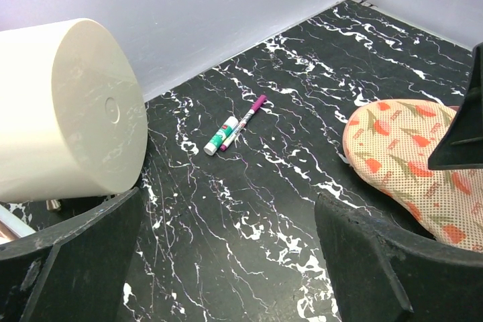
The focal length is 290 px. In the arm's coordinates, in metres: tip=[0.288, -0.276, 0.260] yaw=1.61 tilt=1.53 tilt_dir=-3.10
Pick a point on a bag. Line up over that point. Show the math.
Bag: pixel (398, 147)
Where the gripper would land: (265, 305)
Offset right in the image: about 0.192 m
Offset up in the image: about 0.175 m
Image right, in the arm's axes = (cos(yaw), sin(yaw)) = (cos(1.61), sin(1.61)) = (-0.039, 0.999)
Image up, in the arm's axes = (-sin(yaw), cos(yaw)) = (-0.999, -0.039)
Move = offset right * image right + offset up * image up = 0.192 * (-0.039, 0.999) + 0.175 * (-0.999, -0.039) = (-0.182, 0.185) m
Target = tip + move = (0.288, -0.276) + (-0.182, 0.185) = (0.106, -0.091) m
Distance to move = sqrt((-0.182)^2 + 0.185^2) = 0.260 m
Already lined up (within 0.02 m)? 0.260 >= 0.02, so no
